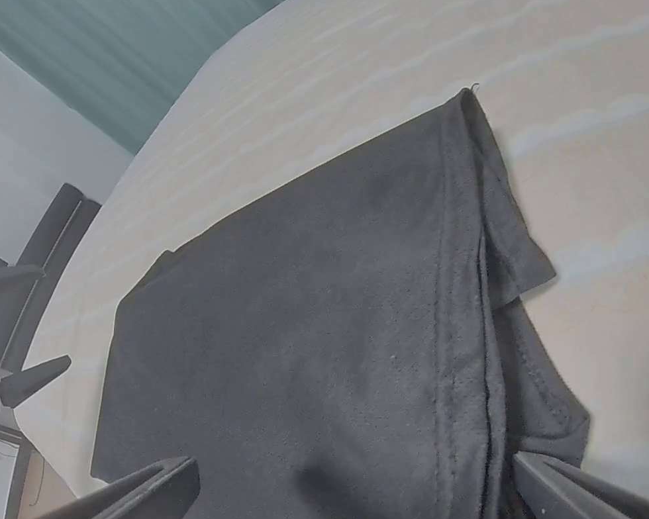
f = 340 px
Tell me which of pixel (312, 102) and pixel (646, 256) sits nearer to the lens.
pixel (646, 256)
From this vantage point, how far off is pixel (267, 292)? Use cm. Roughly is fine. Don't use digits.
seventeen centimetres
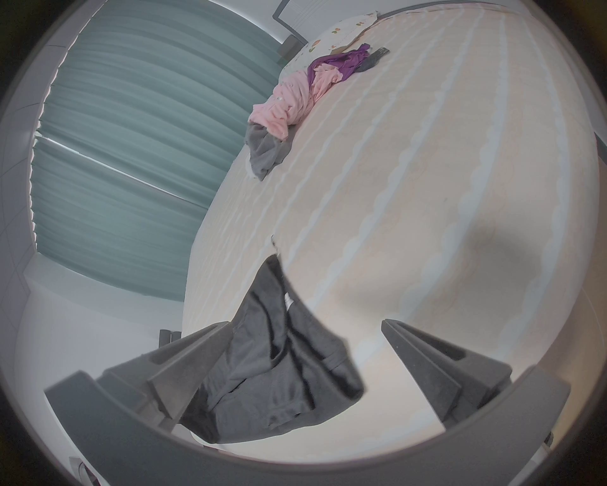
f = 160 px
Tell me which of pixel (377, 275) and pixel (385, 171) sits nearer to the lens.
pixel (377, 275)
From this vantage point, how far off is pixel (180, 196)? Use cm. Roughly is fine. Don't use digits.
one hundred thirty-three centimetres
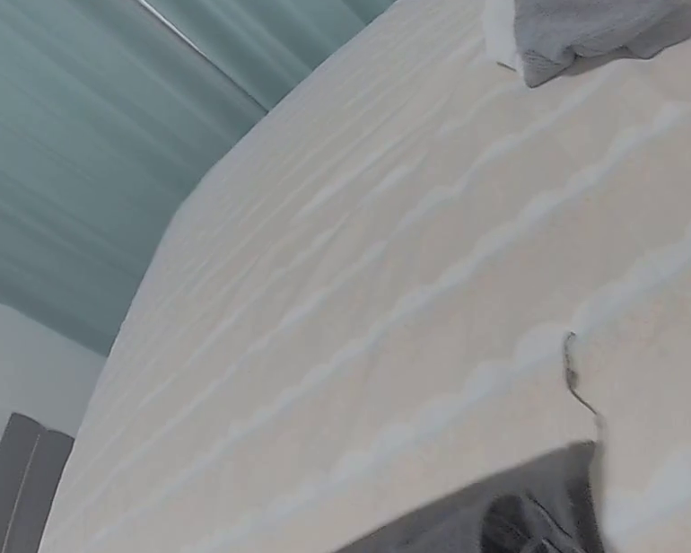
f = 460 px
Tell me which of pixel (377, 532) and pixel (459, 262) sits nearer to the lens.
pixel (377, 532)
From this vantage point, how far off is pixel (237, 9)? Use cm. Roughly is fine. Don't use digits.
one hundred thirty-nine centimetres
